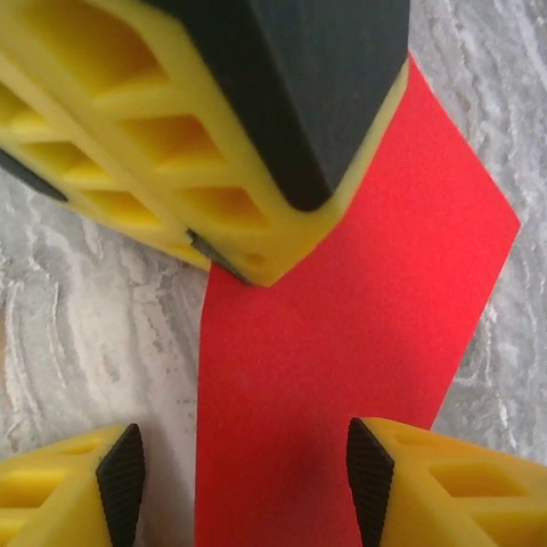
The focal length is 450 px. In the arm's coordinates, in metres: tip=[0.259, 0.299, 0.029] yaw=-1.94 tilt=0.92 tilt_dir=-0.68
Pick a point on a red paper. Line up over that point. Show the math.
Red paper: at (364, 331)
Spot straight below the gripper: (244, 442)
Error right in the image: about 0.035 m
Error up in the image: about 0.029 m
Image right, in the arm's axes = (cos(yaw), sin(yaw)) = (cos(-1.94), sin(-1.94)) = (-0.361, -0.933)
Image up, in the arm's axes = (-sin(yaw), cos(yaw)) = (0.933, -0.361)
Move = error right * image right + error up * image up = 0.035 * (-0.361, -0.933) + 0.029 * (0.933, -0.361) = (0.014, -0.043) m
Target = tip + move = (0.259, 0.299) + (0.014, -0.043) = (0.273, 0.256) m
Distance to move = sqrt(0.014^2 + (-0.043)^2) = 0.045 m
Lined up before the move (within 0.02 m)? 0.045 >= 0.02, so no
